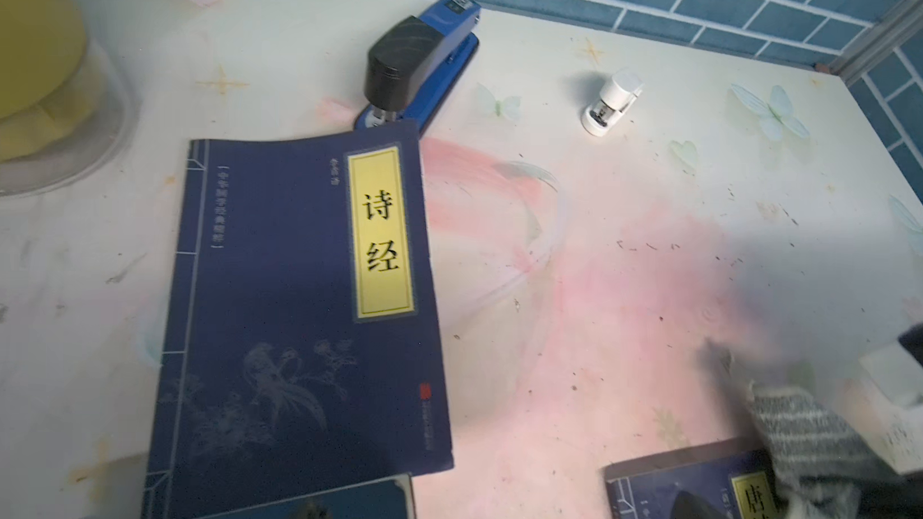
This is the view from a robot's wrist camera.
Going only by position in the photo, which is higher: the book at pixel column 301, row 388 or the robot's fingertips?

The book at pixel column 301, row 388 is higher in the photo.

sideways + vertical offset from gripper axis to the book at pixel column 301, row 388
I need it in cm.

Aligning the claw with the book at pixel column 301, row 388 in gripper coordinates takes 9.7 cm to the left and 3.6 cm down.

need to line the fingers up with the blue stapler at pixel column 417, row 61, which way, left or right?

Should be left.

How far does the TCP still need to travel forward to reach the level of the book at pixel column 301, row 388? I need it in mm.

It's 82 mm.

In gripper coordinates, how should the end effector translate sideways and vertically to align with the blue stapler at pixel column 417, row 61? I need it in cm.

It's 4.9 cm to the left and 10.0 cm up.

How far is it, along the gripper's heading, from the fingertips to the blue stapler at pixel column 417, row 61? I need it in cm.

Around 19.0 cm to go.

